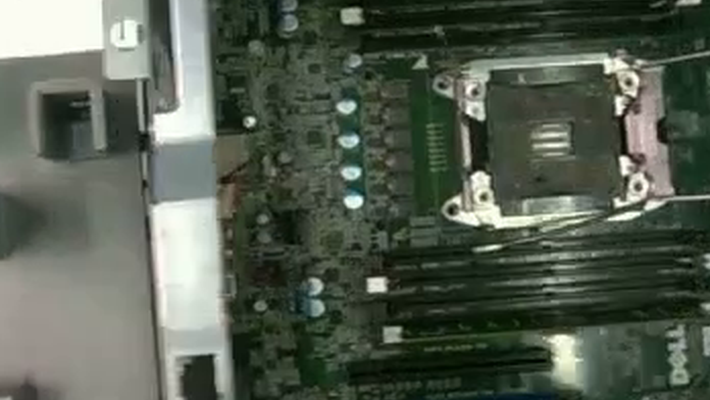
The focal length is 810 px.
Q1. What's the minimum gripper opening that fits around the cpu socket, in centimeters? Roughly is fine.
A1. 9 cm

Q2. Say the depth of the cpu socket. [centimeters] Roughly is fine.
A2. 36 cm

